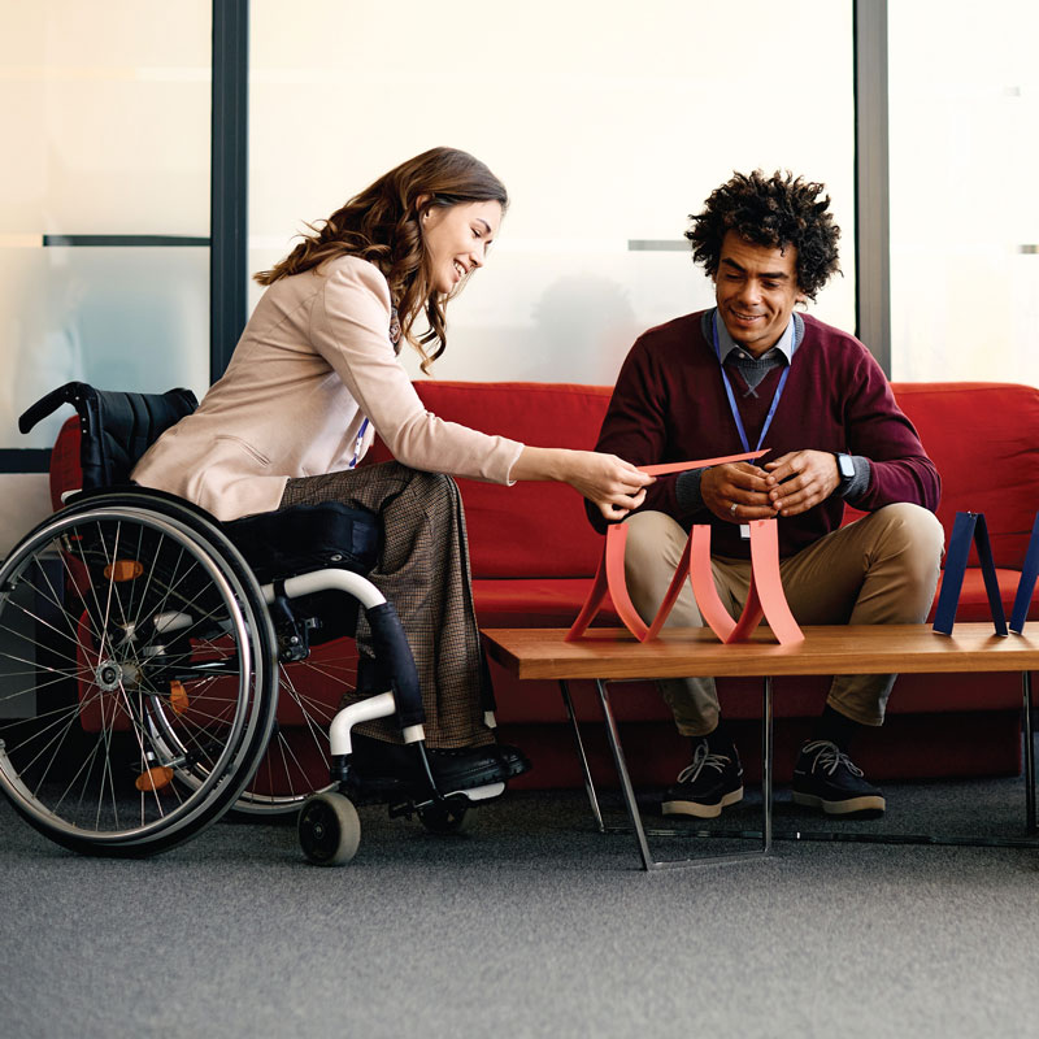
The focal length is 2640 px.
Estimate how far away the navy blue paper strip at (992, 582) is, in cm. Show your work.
Opposite edges: (976, 513), (1002, 636)
Actual span ≈ 22.8 cm
Apparent span = √((1002 - 976)² + (636 - 513)²) = 126 px
Distance from the camera = focal length × actual span / apparent span = 2640 × 22.8 / 126 = 477.7 cm
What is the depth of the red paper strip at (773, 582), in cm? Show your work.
Opposite edges: (757, 520), (786, 646)
Actual span ≈ 22.4 cm
Apparent span = √((786 - 757)² + (646 - 520)²) = 129 px
Distance from the camera = focal length × actual span / apparent span = 2640 × 22.4 / 129 = 458.4 cm
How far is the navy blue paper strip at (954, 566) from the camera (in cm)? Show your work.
Opposite edges: (970, 513), (938, 633)
Actual span ≈ 22.5 cm
Apparent span = √((970 - 938)² + (633 - 513)²) = 124 px
Distance from the camera = focal length × actual span / apparent span = 2640 × 22.5 / 124 = 479.0 cm
